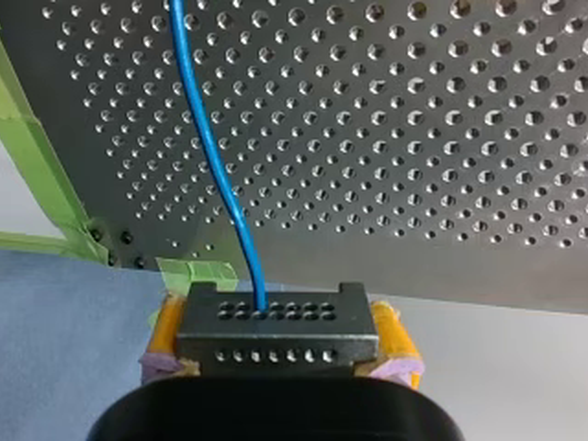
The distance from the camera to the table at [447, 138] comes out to 12.5 inches.
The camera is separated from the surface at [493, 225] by 13.8 inches.
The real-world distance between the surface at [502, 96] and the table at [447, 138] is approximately 1.4 inches.
